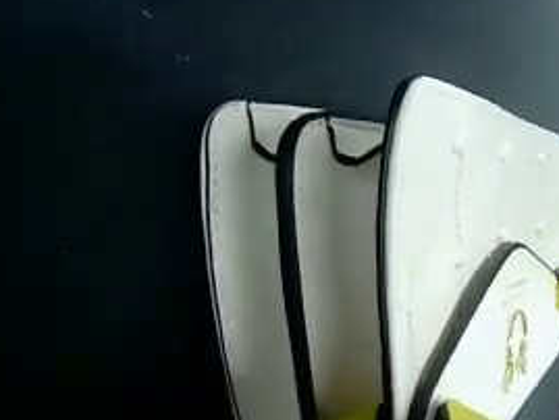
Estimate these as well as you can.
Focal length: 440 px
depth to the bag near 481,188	0.110 m.
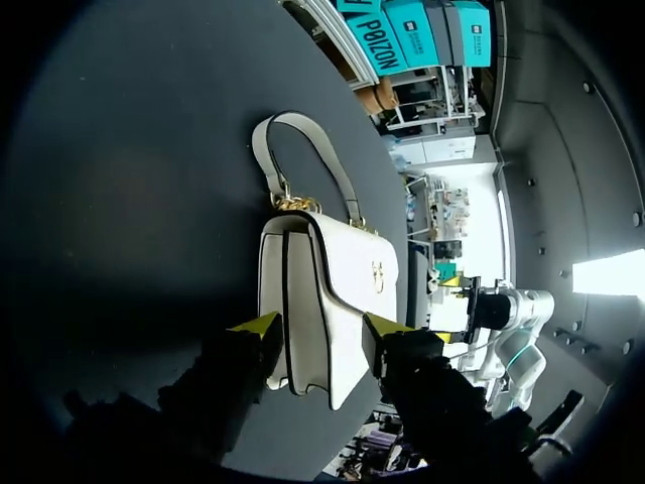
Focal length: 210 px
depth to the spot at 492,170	4.048 m.
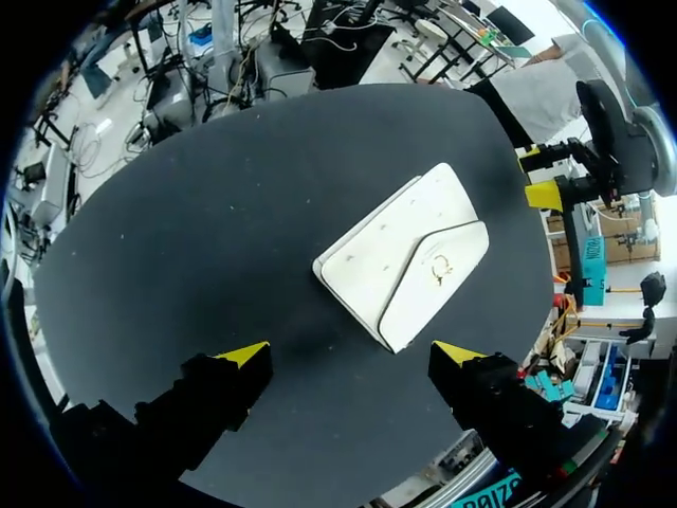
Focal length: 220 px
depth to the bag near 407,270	0.219 m.
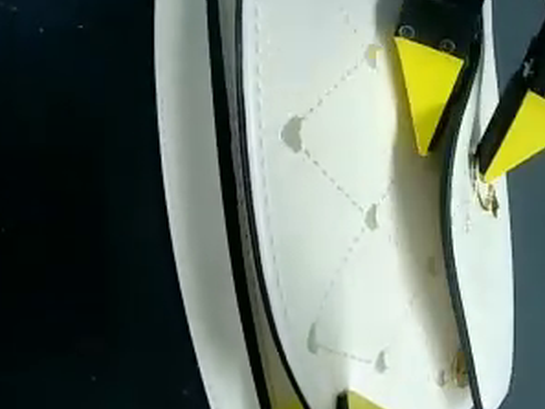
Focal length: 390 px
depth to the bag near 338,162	0.099 m.
